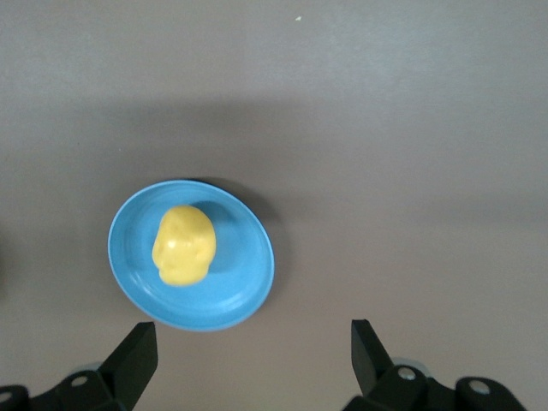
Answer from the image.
Question: Please tell me the depth of the spot at pixel 173,378 as seen from the camera. [inches] Reply in plain English.
Answer: The depth of the spot at pixel 173,378 is 19.0 inches.

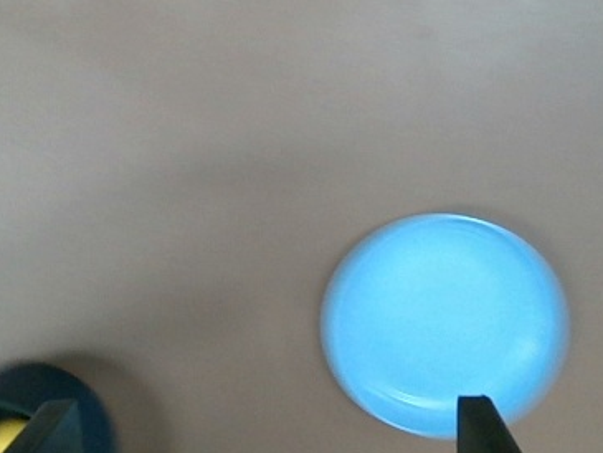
Question: Please tell me the depth of the spot at pixel 56,156 as seen from the camera. [inches] Reply in plain English.
Answer: The depth of the spot at pixel 56,156 is 22.5 inches.

